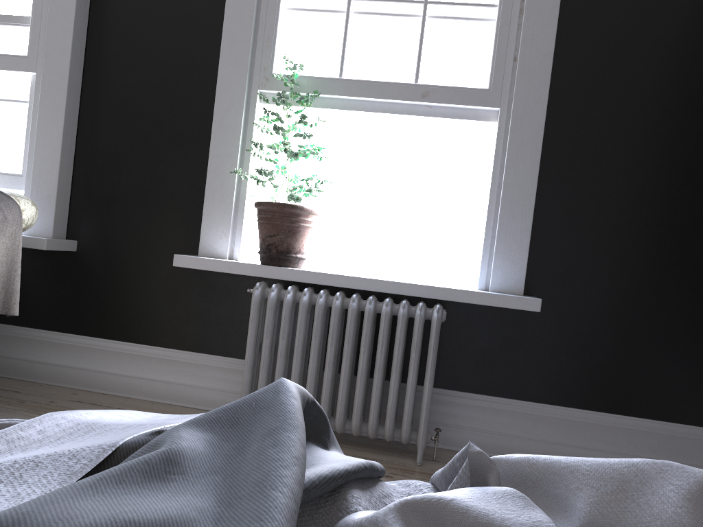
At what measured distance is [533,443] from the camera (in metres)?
3.35

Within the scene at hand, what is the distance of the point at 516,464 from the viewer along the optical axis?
0.83 metres

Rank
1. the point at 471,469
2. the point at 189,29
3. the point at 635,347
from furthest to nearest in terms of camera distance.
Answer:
the point at 189,29
the point at 635,347
the point at 471,469

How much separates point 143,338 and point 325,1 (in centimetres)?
226

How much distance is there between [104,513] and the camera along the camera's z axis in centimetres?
54

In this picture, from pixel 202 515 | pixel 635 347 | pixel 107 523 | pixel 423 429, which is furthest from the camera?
pixel 635 347

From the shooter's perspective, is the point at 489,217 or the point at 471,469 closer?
the point at 471,469

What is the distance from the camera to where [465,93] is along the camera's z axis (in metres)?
3.31

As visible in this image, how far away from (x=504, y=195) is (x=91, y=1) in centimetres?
278

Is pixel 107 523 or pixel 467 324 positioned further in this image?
pixel 467 324

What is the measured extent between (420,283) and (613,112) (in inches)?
55.2

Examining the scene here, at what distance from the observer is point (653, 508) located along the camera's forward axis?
68 centimetres

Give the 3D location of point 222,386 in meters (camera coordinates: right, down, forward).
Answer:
(-0.77, 0.66, 3.64)

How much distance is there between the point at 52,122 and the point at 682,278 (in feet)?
12.2

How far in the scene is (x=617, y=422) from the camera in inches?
130

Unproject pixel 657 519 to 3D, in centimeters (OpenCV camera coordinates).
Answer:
(33, 27, 66)

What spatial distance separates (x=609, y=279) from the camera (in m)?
3.31

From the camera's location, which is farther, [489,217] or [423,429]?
[489,217]

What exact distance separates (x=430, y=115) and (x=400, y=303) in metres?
1.08

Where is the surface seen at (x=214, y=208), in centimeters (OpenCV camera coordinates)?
(-79, -38, 351)

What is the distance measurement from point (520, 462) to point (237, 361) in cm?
296

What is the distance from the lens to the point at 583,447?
3312 mm

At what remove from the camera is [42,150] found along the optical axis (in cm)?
367
